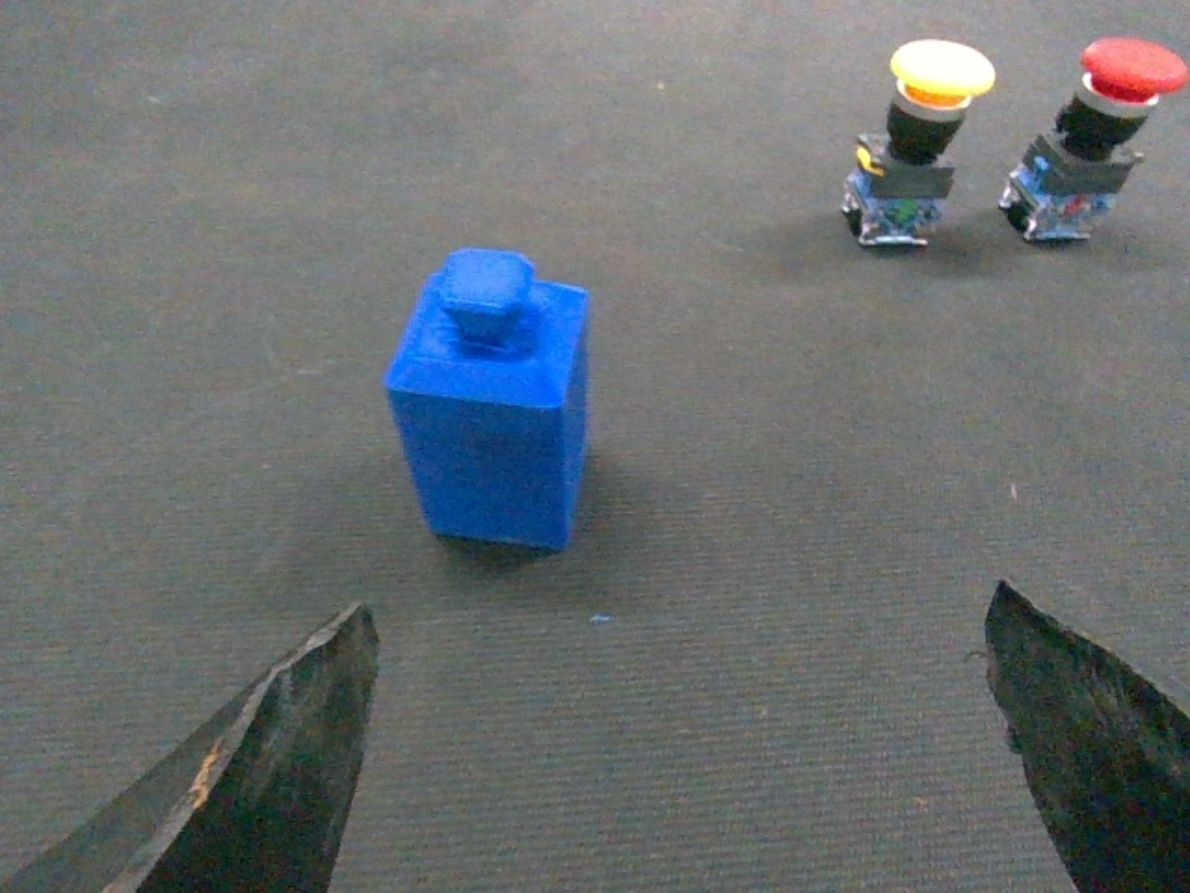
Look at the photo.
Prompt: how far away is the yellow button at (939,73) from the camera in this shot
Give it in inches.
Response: 11.4 in.

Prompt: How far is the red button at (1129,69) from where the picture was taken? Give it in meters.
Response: 0.297 m.

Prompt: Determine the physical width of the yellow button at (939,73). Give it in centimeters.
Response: 3.9 cm.

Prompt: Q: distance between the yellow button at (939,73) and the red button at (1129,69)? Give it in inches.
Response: 3.1 in.

